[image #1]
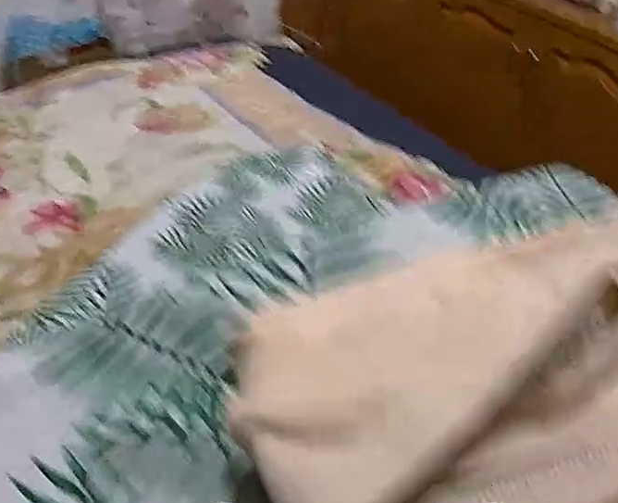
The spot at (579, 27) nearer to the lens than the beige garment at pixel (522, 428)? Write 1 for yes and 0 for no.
0
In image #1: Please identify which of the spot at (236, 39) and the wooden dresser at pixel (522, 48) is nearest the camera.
the wooden dresser at pixel (522, 48)
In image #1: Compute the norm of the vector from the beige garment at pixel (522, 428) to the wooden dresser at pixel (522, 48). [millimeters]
1366 mm
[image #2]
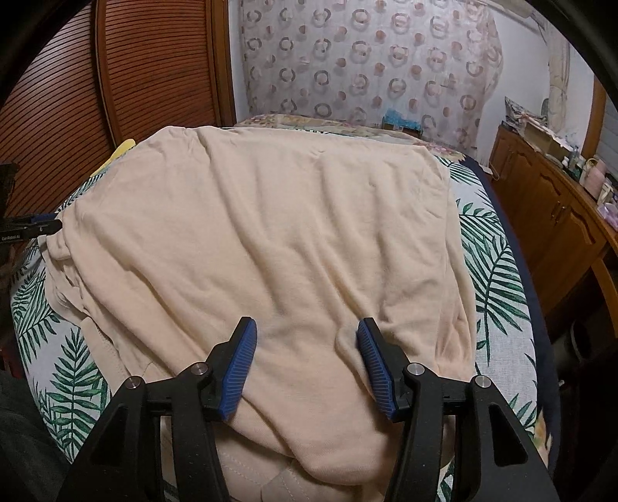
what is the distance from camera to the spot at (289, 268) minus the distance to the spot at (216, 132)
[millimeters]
-157 mm
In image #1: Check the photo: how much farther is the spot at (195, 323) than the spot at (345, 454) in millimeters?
81 mm
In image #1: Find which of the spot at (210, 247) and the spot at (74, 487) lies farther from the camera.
the spot at (210, 247)
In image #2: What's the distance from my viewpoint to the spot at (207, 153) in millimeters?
247 mm
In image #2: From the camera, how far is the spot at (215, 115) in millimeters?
1176 mm
